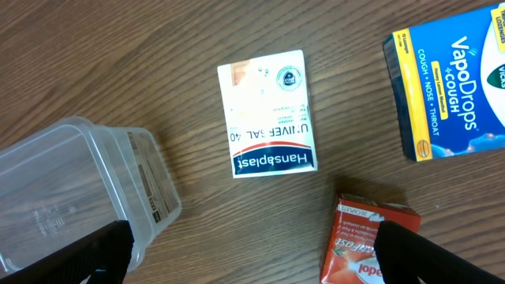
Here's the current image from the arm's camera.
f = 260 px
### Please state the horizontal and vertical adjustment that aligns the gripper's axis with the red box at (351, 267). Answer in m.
Right by 0.093 m, then down by 0.133 m.

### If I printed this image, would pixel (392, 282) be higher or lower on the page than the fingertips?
Lower.

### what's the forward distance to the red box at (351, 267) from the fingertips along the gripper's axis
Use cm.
Roughly 9.4 cm.

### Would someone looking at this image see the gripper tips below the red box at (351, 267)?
No.

